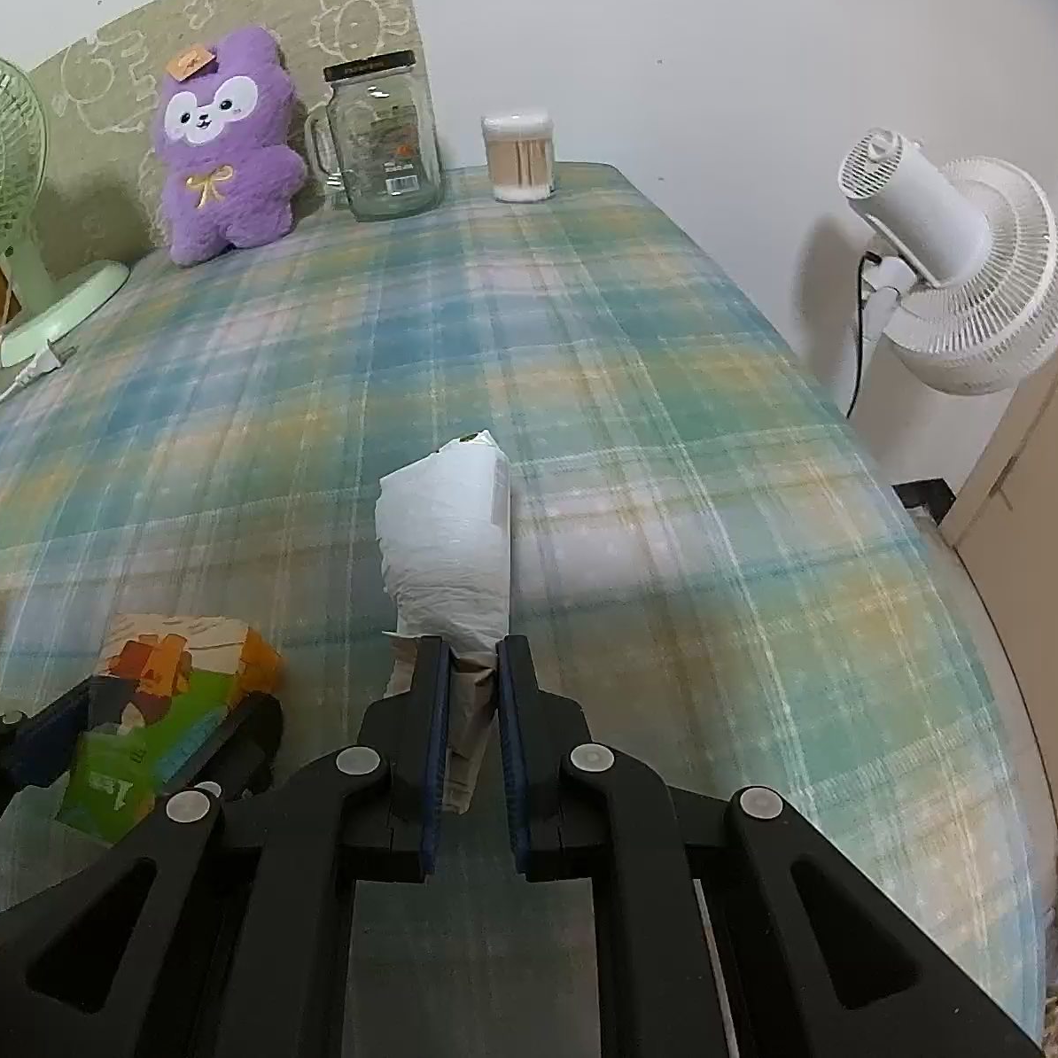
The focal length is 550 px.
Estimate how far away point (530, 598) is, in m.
0.16
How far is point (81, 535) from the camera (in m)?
0.20
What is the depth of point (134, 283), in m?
0.42
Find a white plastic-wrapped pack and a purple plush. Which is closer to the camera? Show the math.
White plastic-wrapped pack: at (441, 511), depth ≈ 13.8 cm
Purple plush: at (235, 175), depth ≈ 35.4 cm
Compare the depths: 13.8 < 35.4
Closer to the camera: white plastic-wrapped pack
